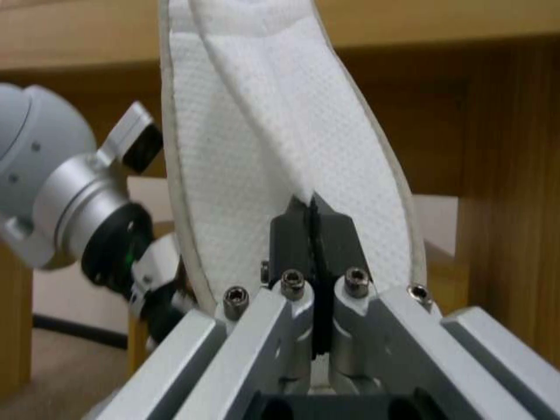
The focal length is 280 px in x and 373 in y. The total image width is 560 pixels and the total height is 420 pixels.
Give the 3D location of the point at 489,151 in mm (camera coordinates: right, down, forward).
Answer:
(375, -82, 506)

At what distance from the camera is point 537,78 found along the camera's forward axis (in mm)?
373

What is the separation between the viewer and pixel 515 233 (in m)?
0.415

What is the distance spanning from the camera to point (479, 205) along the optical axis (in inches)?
21.26

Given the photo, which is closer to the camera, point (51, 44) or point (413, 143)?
point (51, 44)

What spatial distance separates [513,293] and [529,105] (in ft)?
0.662

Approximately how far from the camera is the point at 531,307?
37.9cm

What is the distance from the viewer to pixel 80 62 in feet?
1.528

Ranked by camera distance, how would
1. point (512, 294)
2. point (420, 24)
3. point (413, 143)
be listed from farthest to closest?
1. point (413, 143)
2. point (512, 294)
3. point (420, 24)

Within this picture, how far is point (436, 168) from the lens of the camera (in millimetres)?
650

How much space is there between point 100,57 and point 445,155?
27.44 inches

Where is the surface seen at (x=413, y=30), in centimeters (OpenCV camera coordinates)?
(15.5, -15.8, 32.7)

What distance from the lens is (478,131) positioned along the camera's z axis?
0.548 m

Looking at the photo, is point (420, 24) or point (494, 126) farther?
point (494, 126)

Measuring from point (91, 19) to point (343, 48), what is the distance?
1.320ft

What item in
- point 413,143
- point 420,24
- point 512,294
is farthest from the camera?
point 413,143

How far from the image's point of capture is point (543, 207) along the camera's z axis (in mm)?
361

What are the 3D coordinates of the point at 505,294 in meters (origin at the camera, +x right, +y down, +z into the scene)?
(0.346, 0.095, 0.433)

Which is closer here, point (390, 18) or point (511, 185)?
point (390, 18)

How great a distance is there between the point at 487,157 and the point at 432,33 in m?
0.290

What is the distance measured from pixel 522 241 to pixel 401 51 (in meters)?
0.270

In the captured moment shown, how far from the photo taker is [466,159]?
60.5cm

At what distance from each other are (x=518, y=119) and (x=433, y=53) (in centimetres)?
17.6
